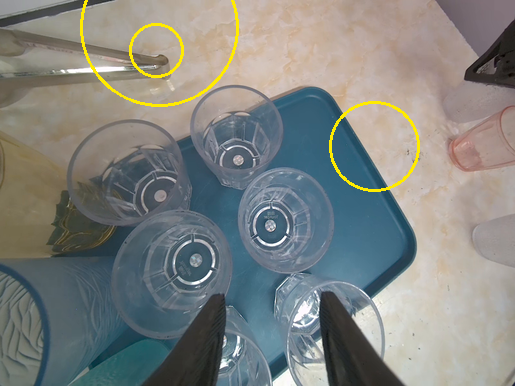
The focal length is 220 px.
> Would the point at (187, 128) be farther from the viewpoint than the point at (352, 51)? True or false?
False.
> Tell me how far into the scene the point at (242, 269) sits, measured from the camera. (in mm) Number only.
257
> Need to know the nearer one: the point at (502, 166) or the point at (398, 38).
point at (502, 166)
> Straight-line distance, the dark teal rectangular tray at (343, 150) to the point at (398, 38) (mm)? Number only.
251
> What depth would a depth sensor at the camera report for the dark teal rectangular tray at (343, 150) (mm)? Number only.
302
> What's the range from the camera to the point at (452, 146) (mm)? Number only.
324
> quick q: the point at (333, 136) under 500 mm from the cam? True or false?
True.
